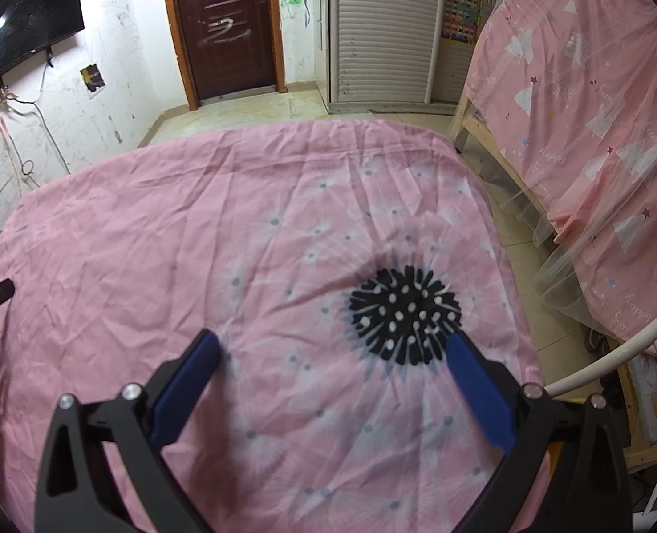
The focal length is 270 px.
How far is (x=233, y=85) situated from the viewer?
1965mm

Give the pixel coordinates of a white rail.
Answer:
(618, 353)

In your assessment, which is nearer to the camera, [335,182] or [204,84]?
[335,182]

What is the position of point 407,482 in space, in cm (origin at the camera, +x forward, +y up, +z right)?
(7.7, -8.2, 2.9)

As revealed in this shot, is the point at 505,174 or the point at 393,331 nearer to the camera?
the point at 393,331

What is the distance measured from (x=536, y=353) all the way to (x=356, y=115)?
197.1cm

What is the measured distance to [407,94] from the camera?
1674 millimetres

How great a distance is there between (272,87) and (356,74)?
3.009 feet

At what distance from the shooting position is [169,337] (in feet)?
0.367

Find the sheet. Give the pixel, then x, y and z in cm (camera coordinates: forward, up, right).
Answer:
(195, 229), at (14.7, 2.2, -7.8)

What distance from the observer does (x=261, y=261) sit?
0.438 ft

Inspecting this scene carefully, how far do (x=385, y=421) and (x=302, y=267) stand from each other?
0.258ft

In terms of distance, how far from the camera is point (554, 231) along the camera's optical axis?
0.801 meters

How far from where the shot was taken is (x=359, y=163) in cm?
17.2

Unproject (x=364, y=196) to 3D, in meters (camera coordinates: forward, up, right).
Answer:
(0.156, 0.041, 0.021)

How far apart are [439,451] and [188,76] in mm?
2677

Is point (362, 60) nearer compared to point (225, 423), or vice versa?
point (225, 423)

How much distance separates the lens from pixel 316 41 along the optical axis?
5.141 feet

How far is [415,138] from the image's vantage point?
187 millimetres
